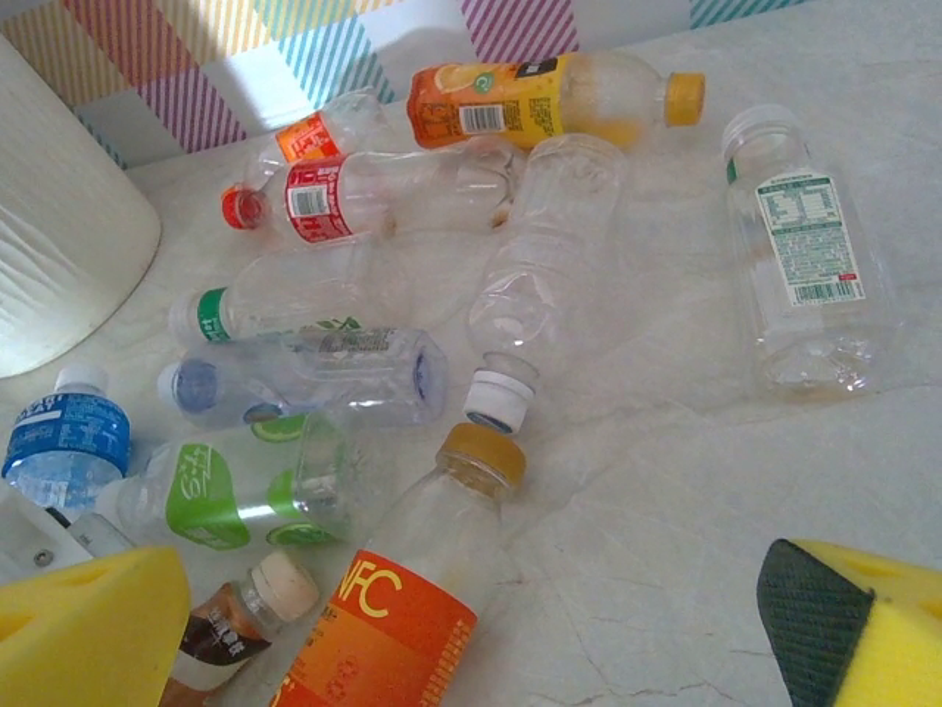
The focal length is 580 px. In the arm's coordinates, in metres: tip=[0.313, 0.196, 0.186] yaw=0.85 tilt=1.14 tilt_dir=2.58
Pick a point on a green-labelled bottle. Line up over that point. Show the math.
Green-labelled bottle: at (243, 494)
Spot straight below the gripper: (615, 702)
Error right in the image ≈ -0.152 m
Error up in the image ≈ 0.085 m
Image right, in the arm's axes = (cos(yaw), sin(yaw)) = (cos(0.85), sin(0.85)) = (0.660, 0.751)
Image up, in the arm's axes = (-sin(yaw), cos(yaw)) = (-0.751, 0.660)
Move = error right * image right + error up * image up = -0.152 * (0.660, 0.751) + 0.085 * (-0.751, 0.660) = (-0.164, -0.058) m
New position = tip + move = (0.313, 0.196) + (-0.164, -0.058) = (0.149, 0.138) m
Distance to move = sqrt((-0.164)^2 + (-0.058)^2) = 0.174 m
Lined up already (within 0.02 m)? 0.174 >= 0.02, so no
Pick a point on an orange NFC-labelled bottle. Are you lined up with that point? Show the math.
Orange NFC-labelled bottle: at (386, 611)
Spot straight below the gripper: (615, 702)
Error right in the image ≈ -0.073 m
Error up in the image ≈ 0.027 m
Image right, in the arm's axes = (cos(yaw), sin(yaw)) = (cos(0.85), sin(0.85)) = (0.660, 0.751)
Image up, in the arm's axes = (-sin(yaw), cos(yaw)) = (-0.751, 0.660)
Move = error right * image right + error up * image up = -0.073 * (0.660, 0.751) + 0.027 * (-0.751, 0.660) = (-0.068, -0.037) m
New position = tip + move = (0.313, 0.196) + (-0.068, -0.037) = (0.245, 0.159) m
Distance to move = sqrt((-0.068)^2 + (-0.037)^2) = 0.077 m
Lined up (within 0.02 m)? 0.077 >= 0.02, so no
